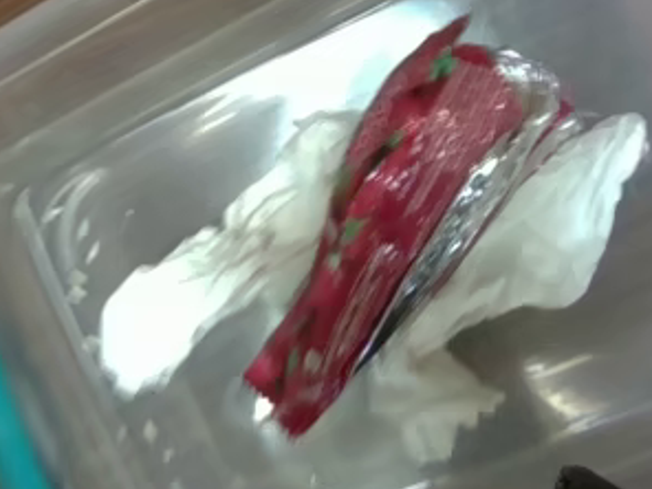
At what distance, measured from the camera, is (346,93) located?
249mm

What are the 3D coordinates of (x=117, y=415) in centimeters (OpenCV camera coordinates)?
(-7.9, 6.5, 26.7)

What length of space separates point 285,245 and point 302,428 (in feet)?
0.185

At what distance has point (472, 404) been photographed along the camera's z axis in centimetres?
22.9

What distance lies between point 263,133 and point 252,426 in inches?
4.21

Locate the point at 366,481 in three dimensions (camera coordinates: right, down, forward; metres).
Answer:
(0.014, 0.086, 0.261)

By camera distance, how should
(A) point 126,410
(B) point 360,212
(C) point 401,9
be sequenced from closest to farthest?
(B) point 360,212 < (C) point 401,9 < (A) point 126,410

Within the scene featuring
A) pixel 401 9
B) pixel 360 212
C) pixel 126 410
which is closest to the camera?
pixel 360 212

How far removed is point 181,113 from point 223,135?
0.017 meters

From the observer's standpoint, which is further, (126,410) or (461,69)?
(126,410)

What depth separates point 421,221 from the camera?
211 millimetres

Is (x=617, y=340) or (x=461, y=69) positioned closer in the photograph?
(x=461, y=69)

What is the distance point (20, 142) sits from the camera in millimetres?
254

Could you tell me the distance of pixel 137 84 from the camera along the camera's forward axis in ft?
0.813

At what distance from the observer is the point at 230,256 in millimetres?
223

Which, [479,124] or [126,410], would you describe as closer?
[479,124]

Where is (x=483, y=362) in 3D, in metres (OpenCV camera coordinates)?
(0.054, 0.041, 0.254)

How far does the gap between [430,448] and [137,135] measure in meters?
0.152

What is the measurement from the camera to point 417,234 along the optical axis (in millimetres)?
211

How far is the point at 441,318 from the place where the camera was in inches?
8.91

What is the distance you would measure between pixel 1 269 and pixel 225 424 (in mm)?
105

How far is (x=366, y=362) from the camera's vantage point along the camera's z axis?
22.9 centimetres

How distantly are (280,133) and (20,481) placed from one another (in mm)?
165
